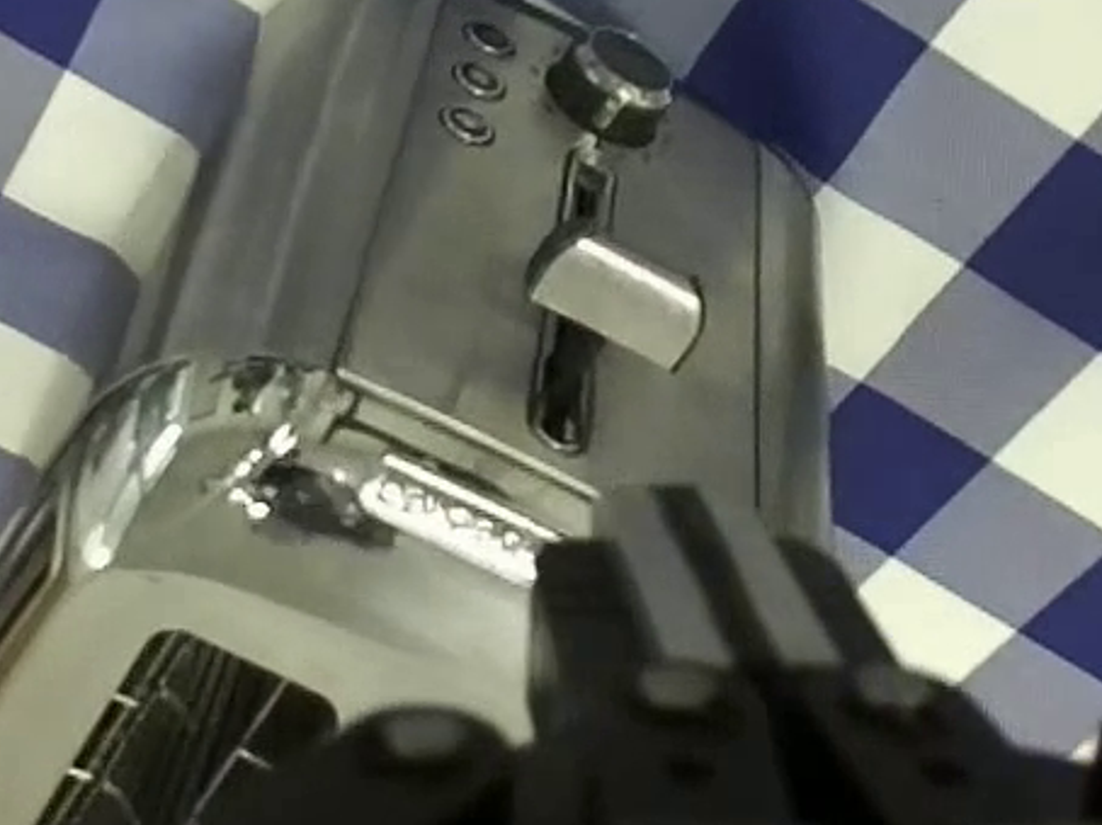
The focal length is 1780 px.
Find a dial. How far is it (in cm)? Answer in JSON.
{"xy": [615, 88], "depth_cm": 37.5}
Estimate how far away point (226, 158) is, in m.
0.357
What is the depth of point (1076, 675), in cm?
50.9
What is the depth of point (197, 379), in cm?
29.9
